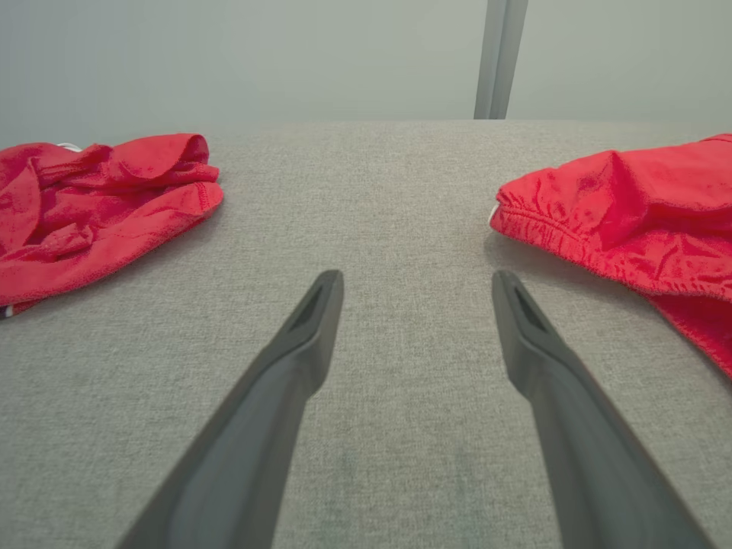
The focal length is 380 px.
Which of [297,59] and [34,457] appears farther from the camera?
[297,59]

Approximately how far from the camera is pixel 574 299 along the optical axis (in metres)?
0.204

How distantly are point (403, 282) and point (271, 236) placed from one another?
98mm

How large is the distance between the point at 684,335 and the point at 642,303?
26mm

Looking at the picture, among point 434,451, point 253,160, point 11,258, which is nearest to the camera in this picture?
point 434,451

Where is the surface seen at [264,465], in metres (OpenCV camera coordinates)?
(-0.017, 0.032, 0.066)

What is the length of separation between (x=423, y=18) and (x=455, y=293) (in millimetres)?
588

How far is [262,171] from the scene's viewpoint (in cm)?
32.7

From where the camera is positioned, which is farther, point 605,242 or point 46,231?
point 46,231

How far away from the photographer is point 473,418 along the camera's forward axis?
0.167 meters

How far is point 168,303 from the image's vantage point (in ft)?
0.736

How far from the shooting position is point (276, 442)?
7.0cm

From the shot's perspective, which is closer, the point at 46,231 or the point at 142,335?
the point at 142,335

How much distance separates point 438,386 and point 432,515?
5.3cm

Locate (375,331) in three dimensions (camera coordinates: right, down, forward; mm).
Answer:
(5, 30, 200)

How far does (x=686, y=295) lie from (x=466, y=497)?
0.522 ft

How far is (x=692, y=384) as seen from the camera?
16.7 centimetres

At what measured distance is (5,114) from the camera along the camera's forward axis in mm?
740

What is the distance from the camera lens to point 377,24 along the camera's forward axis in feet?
2.001

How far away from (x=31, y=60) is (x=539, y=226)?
2.950ft

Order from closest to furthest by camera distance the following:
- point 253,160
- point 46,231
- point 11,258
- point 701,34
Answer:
point 11,258, point 46,231, point 253,160, point 701,34

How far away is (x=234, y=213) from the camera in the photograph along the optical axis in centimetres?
28.2

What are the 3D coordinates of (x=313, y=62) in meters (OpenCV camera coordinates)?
(-0.093, -0.374, 0.657)
